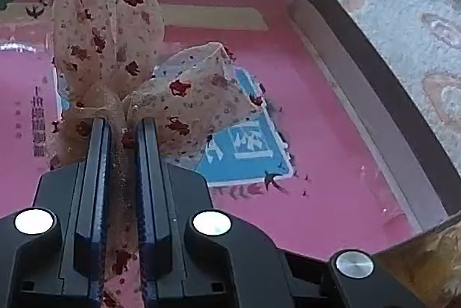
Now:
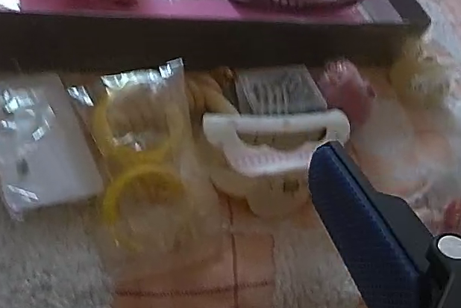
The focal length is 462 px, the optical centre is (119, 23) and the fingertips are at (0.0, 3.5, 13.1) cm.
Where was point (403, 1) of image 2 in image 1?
[442, 172]
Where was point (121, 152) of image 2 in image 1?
out of view
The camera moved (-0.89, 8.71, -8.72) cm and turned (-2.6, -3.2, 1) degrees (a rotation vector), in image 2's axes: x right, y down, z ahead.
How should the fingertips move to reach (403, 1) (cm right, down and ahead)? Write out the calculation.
Same point in image 1: (442, 172)
Lens distortion: too large to triangulate
Estimated depth: about 28.4 cm
Right of the camera: about 20.3 cm
Down from the camera: about -1.5 cm
Offset = (right, down, depth) - fingertips = (20.3, -1.5, 28.4) - (0.0, 3.5, 13.1) = (20.3, -5.0, 15.3) cm
Between the fingers? no
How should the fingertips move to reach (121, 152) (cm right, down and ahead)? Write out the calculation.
Same point in image 1: out of view, so can't triangulate
Estimated depth: about 17.2 cm
Right of the camera: about 0.1 cm
Down from the camera: about 5.0 cm
Offset = (right, down, depth) - fingertips = (0.1, 5.0, 17.2) - (0.0, 3.5, 13.1) = (0.1, 1.5, 4.1) cm
Between the fingers? no
